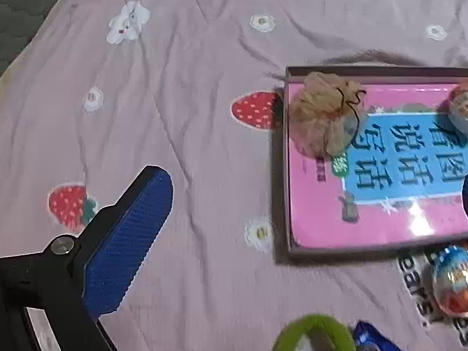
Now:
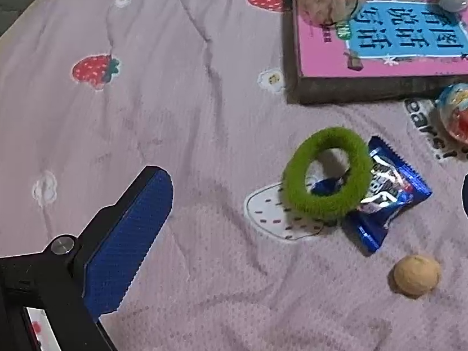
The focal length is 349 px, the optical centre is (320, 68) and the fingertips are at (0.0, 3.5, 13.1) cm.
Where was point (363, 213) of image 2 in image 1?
out of view
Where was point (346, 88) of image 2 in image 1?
[339, 252]
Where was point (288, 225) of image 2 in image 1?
out of view
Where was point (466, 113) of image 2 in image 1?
[459, 295]
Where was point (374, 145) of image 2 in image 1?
[361, 330]
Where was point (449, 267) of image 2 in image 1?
out of view
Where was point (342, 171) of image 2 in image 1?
out of view
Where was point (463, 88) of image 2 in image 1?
[461, 265]
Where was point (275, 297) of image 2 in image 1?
out of view
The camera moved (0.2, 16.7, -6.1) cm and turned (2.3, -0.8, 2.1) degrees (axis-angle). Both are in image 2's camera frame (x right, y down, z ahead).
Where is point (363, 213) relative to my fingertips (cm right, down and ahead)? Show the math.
Match in image 1: out of view, so can't triangulate
Depth ≈ 24.4 cm
Right of the camera ≈ 3.2 cm
Down from the camera ≈ 10.8 cm
From the fingertips = (right, down, depth) − fingertips = (3.2, 10.8, 24.4) − (0.0, 3.5, 13.1) = (3.2, 7.3, 11.3) cm
Between the fingers? no
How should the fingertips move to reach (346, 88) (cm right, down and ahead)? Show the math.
Match in image 1: (339, 252)
Lens distortion: too large to triangulate
Depth ≈ 34.7 cm
Right of the camera = (x − centre x) × depth ÷ focal length = (346 − 320) × 34.7 ÷ 349 = 2.6 cm
Down from the camera = (y − centre y) × depth ÷ focal length = (88 − 68) × 34.7 ÷ 349 = 2.0 cm
From the fingertips = (right, down, depth) − fingertips = (2.6, 2.0, 34.7) − (0.0, 3.5, 13.1) = (2.6, -1.5, 21.6) cm
Between the fingers? no
